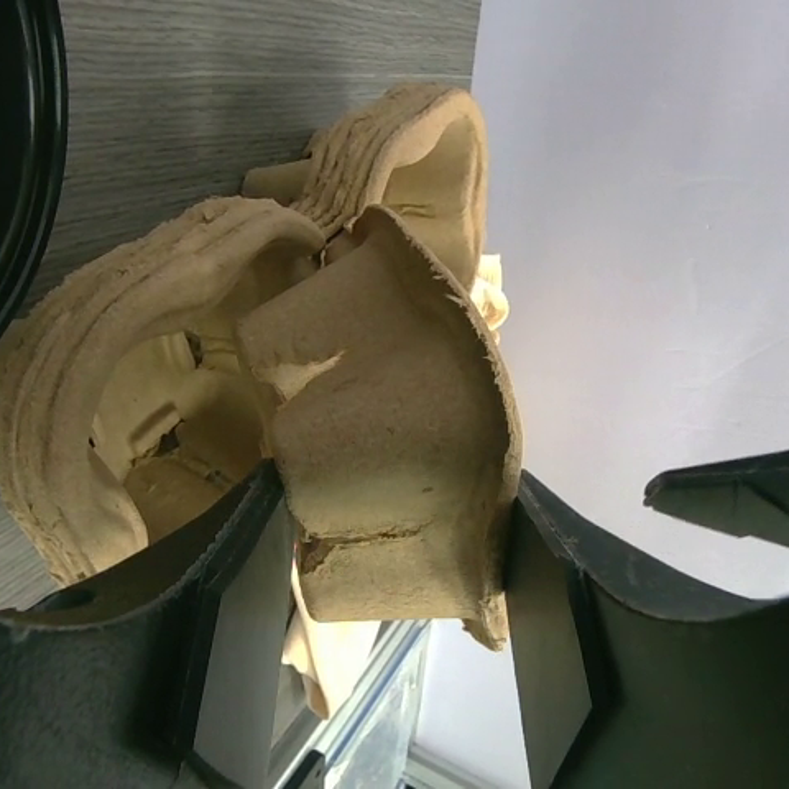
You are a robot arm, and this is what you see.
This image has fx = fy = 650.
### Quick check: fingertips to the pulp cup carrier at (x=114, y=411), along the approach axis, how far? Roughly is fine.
Approximately 33 millimetres.

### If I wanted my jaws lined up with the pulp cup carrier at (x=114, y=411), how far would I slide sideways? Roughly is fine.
81 millimetres left.

